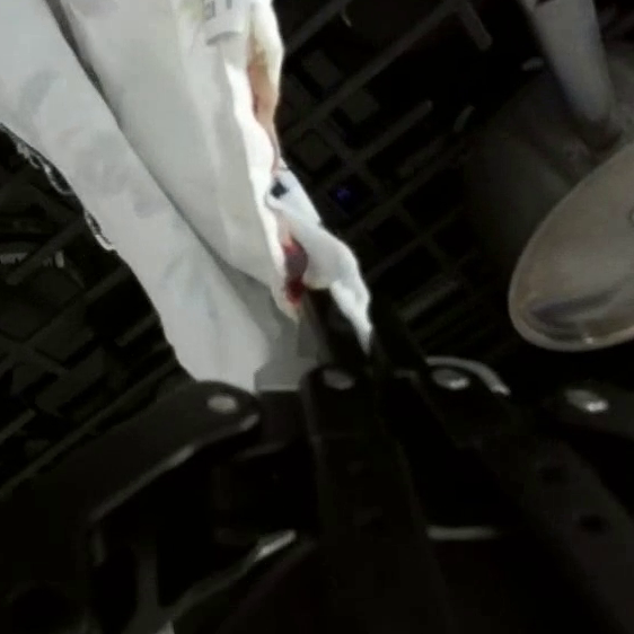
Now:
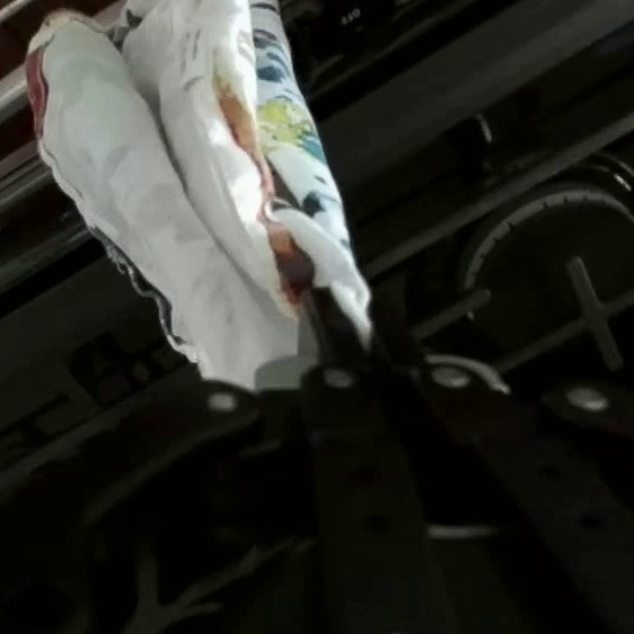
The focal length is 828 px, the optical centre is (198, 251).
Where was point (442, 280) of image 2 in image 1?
out of view
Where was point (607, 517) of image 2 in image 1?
on the gripper
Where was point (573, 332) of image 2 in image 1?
[439, 17]
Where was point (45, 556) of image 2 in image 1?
on the gripper
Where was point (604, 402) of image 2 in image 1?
on the gripper
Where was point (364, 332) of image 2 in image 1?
on the gripper
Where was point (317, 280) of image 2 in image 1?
moved
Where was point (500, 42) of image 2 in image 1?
out of view
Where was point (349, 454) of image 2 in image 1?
on the gripper
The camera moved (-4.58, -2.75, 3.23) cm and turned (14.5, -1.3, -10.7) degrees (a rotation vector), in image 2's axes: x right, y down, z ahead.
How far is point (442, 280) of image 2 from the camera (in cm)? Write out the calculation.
In image 1: out of view, so can't triangulate
Estimated depth ~ 45.1 cm
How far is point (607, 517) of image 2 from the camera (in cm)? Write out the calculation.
In image 1: it moves with the camera, so can't triangulate
Estimated depth ~ 9.0 cm
